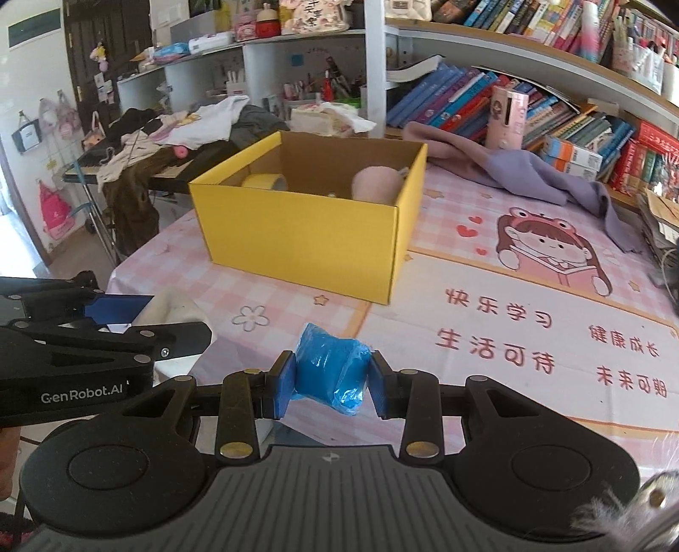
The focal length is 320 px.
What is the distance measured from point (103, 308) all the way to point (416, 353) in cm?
26.2

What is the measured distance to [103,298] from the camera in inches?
6.13

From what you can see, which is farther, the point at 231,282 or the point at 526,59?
the point at 526,59

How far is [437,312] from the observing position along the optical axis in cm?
32.7

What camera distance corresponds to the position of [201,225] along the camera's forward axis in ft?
1.199

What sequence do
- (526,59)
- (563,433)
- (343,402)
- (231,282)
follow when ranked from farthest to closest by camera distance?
(526,59), (231,282), (343,402), (563,433)

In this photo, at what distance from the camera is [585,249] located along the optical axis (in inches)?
15.98

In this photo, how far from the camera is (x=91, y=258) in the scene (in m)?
1.695

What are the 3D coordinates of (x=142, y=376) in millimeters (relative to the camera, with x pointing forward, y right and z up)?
(102, -71, -36)

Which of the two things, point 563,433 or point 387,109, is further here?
point 387,109

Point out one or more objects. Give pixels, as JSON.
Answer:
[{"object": "yellow tape roll", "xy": [265, 181]}]

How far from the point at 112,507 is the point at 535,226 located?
1.951 feet

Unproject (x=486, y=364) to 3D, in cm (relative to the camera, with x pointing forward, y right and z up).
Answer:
(27.3, 15.2, -7.9)

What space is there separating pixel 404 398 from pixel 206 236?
346 mm

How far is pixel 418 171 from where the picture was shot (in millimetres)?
368

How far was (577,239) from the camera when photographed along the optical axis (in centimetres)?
42.7

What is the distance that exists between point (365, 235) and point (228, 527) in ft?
0.880

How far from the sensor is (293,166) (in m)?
0.502
